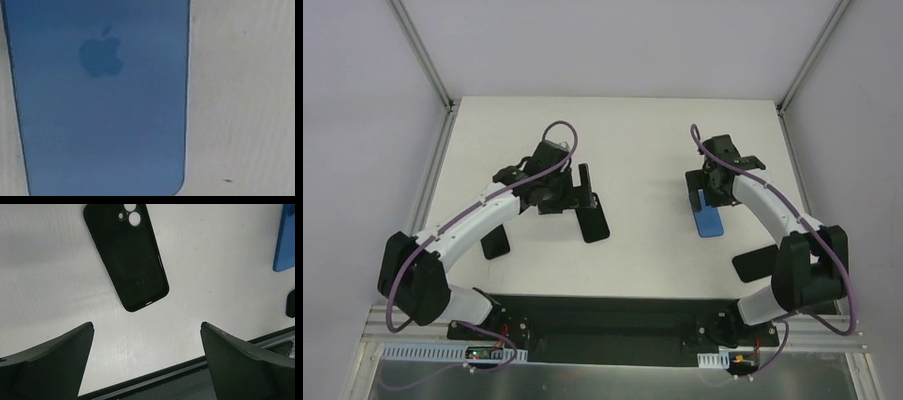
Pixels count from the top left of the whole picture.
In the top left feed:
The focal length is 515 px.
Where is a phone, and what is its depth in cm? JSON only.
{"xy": [98, 56], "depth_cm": 20.3}
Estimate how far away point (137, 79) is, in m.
0.211
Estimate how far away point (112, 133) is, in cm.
22.1
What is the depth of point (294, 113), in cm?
24.0
